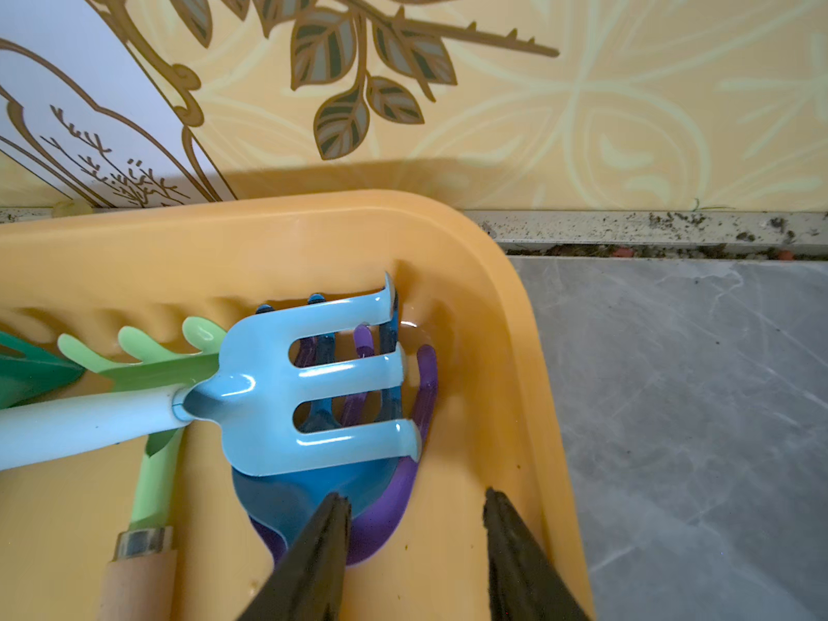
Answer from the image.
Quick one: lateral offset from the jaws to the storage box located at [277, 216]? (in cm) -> left 4.6
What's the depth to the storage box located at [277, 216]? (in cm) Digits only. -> 12.4
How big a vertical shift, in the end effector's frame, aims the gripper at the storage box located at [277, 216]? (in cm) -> up 6.1
